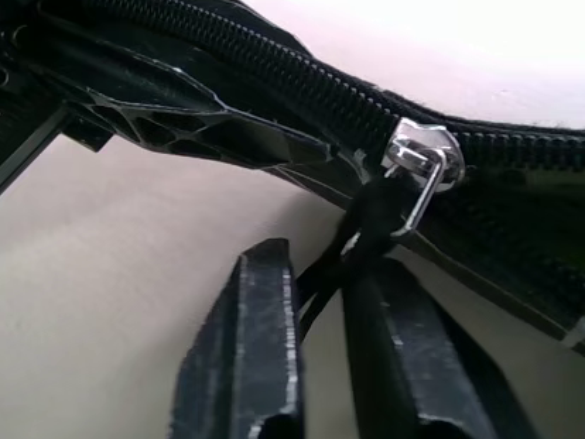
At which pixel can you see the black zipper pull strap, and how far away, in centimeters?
(352, 246), 8.6 centimeters

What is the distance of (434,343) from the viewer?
6.9cm

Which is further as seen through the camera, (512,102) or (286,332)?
(512,102)

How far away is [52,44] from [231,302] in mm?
79

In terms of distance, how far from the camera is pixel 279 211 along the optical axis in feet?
0.692

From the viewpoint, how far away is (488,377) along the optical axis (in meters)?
0.066

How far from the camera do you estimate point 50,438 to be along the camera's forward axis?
0.538ft

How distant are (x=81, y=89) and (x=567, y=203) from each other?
0.093 metres

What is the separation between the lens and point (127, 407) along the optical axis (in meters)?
0.167

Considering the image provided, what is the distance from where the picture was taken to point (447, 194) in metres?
0.088

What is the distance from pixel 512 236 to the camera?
8.6cm

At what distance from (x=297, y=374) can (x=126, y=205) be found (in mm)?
182

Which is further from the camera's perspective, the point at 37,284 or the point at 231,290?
the point at 37,284

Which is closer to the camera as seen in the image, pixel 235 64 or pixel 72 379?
pixel 235 64

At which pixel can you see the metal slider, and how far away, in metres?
[421, 161], 0.081 metres

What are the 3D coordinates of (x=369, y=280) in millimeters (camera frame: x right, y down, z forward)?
(11, 9, 82)

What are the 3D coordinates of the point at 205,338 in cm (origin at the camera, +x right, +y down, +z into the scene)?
(-1.1, 1.5, 6.9)

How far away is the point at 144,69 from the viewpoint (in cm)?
10.8

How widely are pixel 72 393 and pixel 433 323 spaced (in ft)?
0.457
